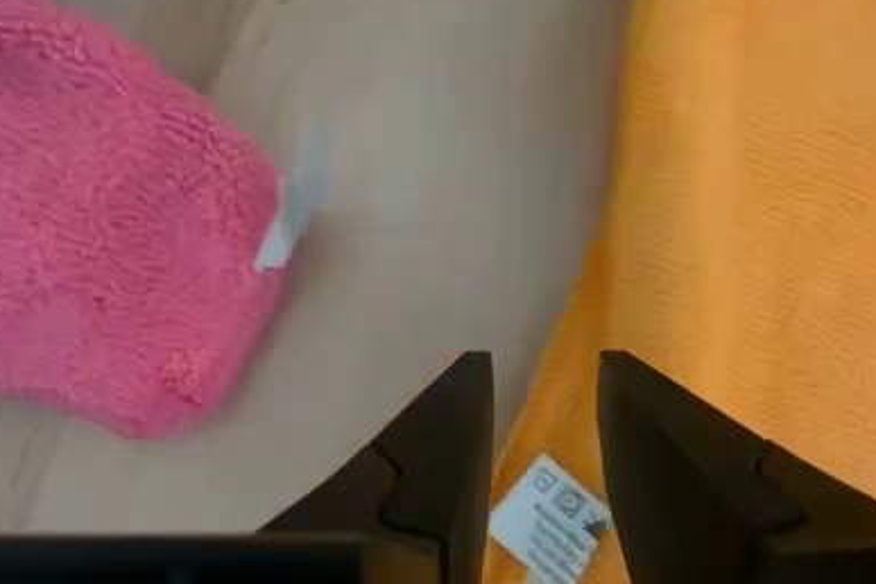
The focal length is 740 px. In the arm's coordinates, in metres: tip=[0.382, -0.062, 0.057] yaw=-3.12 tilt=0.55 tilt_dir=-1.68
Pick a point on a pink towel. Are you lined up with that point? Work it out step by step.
Pink towel: at (21, 195)
Where the gripper would land: (516, 384)
Error right in the picture ≈ -0.099 m
Error up in the picture ≈ 0.035 m
Picture right, in the arm's axes = (cos(yaw), sin(yaw)) = (cos(-3.12), sin(-3.12)) = (-1.000, -0.022)
Picture up, in the arm's axes = (-sin(yaw), cos(yaw)) = (0.022, -1.000)
Move = error right × picture right + error up × picture up = -0.099 × (-1.000, -0.022) + 0.035 × (0.022, -1.000) = (0.100, -0.033) m
New position = tip + move = (0.382, -0.062) + (0.100, -0.033) = (0.482, -0.095) m
Length of the move = √(0.100² + (-0.033)²) = 0.105 m
Lined up (within 0.02 m)? 0.105 ≥ 0.02, so no
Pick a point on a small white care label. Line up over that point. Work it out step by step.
Small white care label: at (548, 517)
Where the gripper would land: (516, 384)
Error right in the picture ≈ 0.007 m
Error up in the picture ≈ -0.028 m
Picture right, in the arm's axes = (cos(yaw), sin(yaw)) = (cos(-3.12), sin(-3.12)) = (-1.000, -0.022)
Picture up, in the arm's axes = (-sin(yaw), cos(yaw)) = (0.022, -1.000)
Move = error right × picture right + error up × picture up = 0.007 × (-1.000, -0.022) + (-0.028) × (0.022, -1.000) = (-0.008, 0.028) m
New position = tip + move = (0.382, -0.062) + (-0.008, 0.028) = (0.374, -0.034) m
Length of the move = √((-0.008)² + 0.028²) = 0.029 m
Lined up to begin with (within 0.02 m)? 0.029 ≥ 0.02, so no
